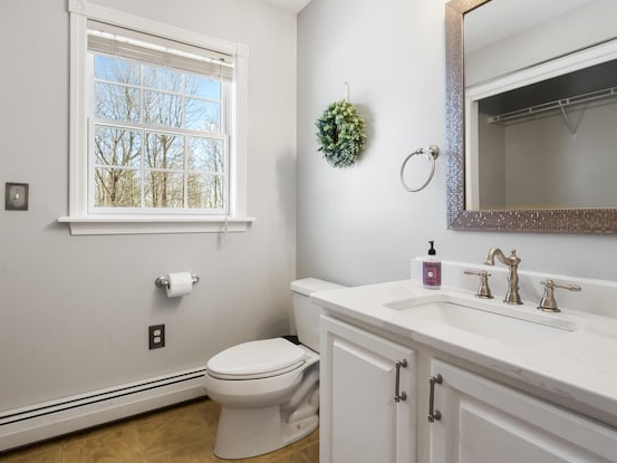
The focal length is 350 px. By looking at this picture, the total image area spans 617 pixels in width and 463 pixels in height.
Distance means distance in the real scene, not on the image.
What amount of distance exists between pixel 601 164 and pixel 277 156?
5.60 feet

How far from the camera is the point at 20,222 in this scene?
1596 millimetres

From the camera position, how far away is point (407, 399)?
0.89 metres

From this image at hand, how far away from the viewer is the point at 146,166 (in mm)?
1990

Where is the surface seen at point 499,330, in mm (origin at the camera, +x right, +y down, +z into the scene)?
(591, 308, 1101)

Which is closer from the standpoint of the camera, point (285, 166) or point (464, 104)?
point (464, 104)

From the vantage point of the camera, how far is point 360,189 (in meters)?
1.87

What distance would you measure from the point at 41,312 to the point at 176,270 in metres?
0.65

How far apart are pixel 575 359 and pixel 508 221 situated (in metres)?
0.67

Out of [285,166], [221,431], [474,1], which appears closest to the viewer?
[474,1]

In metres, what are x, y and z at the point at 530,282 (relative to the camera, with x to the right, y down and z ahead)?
(0.72, 0.17, 1.15)

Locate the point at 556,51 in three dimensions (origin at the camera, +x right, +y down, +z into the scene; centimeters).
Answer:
(78, -57, 113)

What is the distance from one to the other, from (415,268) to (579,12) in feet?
3.26

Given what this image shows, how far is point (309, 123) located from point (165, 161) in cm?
92

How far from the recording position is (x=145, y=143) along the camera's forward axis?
198cm

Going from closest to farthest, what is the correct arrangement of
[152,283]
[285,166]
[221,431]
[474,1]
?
[474,1] < [221,431] < [152,283] < [285,166]

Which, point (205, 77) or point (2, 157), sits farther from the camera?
point (205, 77)

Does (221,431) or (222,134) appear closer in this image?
(221,431)

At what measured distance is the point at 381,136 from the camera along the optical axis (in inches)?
68.7

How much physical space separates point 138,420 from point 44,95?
5.57ft

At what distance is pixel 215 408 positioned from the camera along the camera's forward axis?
6.42ft

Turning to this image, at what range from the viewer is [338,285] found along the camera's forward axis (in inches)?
79.0

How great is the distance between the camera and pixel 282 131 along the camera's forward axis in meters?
2.36
